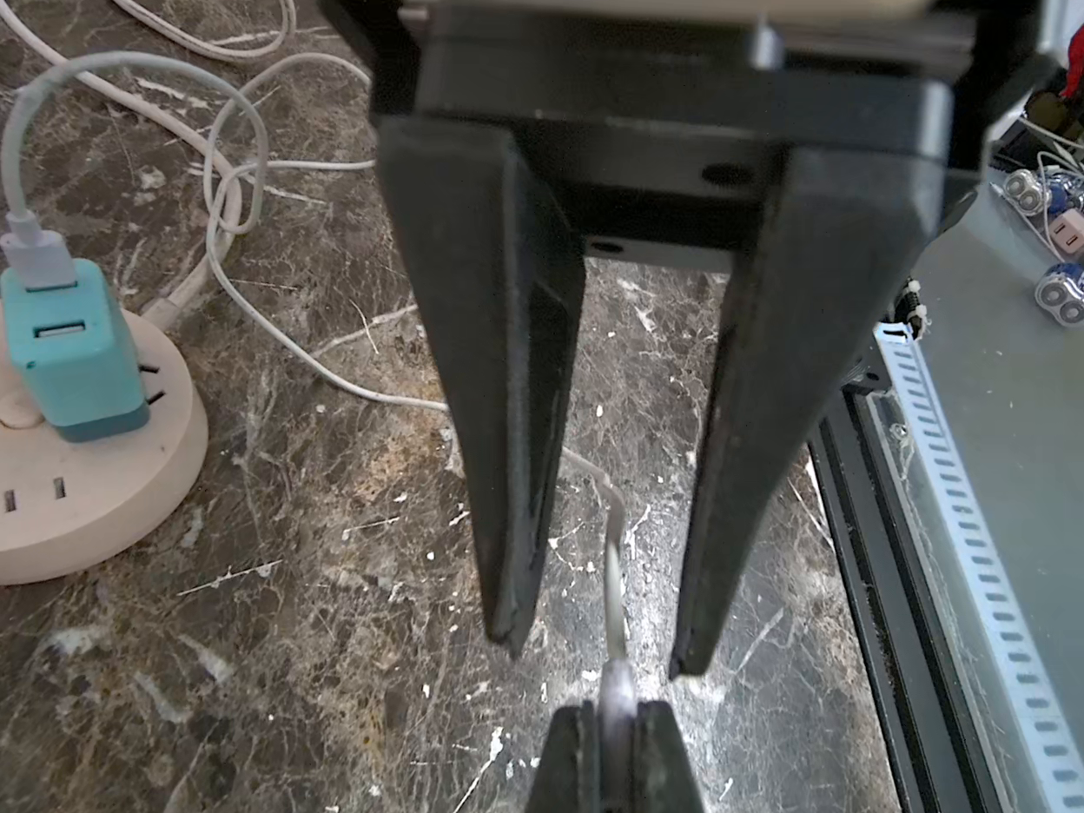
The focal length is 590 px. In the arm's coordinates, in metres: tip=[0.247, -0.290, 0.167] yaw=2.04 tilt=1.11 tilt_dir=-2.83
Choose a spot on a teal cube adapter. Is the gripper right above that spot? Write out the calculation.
Teal cube adapter: pixel (65, 322)
Spot straight below the gripper: (480, 793)
Error right in the image ≈ -0.155 m
Error up in the image ≈ 0.112 m
Image right, in the arm's axes = (cos(yaw), sin(yaw)) = (cos(2.04), sin(2.04)) = (-0.452, 0.892)
Image up, in the arm's axes = (-sin(yaw), cos(yaw)) = (-0.892, -0.452)
Move = error right * image right + error up * image up = -0.155 * (-0.452, 0.892) + 0.112 * (-0.892, -0.452) = (-0.030, -0.189) m
Goal = tip + move = (0.247, -0.290) + (-0.030, -0.189) = (0.217, -0.479) m
Length of the move = sqrt((-0.030)^2 + (-0.189)^2) = 0.191 m
Lined up (within 0.02 m)? 0.191 >= 0.02, so no
